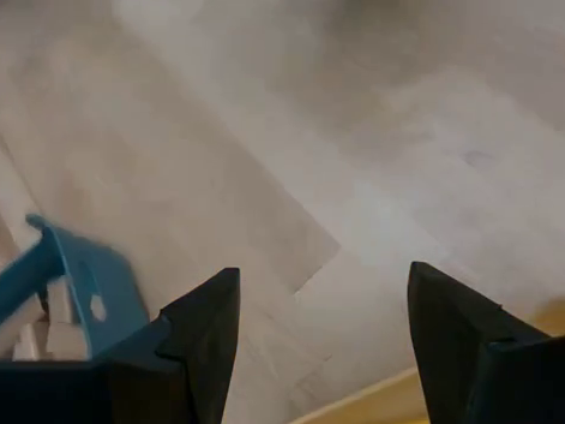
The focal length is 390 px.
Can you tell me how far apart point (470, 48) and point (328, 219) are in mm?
147

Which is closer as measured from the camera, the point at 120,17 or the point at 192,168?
the point at 192,168

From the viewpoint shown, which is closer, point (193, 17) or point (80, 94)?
point (193, 17)

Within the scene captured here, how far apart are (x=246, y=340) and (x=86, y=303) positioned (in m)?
0.11

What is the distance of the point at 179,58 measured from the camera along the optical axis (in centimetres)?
34.9

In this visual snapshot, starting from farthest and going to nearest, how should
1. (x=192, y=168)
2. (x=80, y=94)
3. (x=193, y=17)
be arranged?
(x=80, y=94) > (x=193, y=17) > (x=192, y=168)

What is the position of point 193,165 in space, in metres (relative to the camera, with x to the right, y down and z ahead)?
(-0.074, -0.039, 0.320)

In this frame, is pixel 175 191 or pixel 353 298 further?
pixel 175 191

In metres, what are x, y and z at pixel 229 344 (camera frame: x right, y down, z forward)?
(-0.012, 0.030, 0.089)

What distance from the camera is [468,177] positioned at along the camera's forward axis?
24.6 centimetres

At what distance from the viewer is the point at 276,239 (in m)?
0.28

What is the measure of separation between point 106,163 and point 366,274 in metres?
0.26

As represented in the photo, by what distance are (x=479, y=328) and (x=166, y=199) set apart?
0.946ft

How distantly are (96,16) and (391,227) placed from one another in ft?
1.23

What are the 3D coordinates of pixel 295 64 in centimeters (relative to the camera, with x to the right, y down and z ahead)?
(1.0, -11.6, 30.5)

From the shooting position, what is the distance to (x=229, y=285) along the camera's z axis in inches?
3.62

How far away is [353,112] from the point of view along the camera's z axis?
0.922ft

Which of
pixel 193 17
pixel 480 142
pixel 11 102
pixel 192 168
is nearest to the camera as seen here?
pixel 480 142

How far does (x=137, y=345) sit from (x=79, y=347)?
11.56 inches

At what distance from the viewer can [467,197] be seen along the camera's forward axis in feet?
0.80

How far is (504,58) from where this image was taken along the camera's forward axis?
0.25 meters

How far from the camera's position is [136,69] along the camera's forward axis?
1.200 feet

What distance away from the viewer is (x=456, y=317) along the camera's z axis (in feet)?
0.25
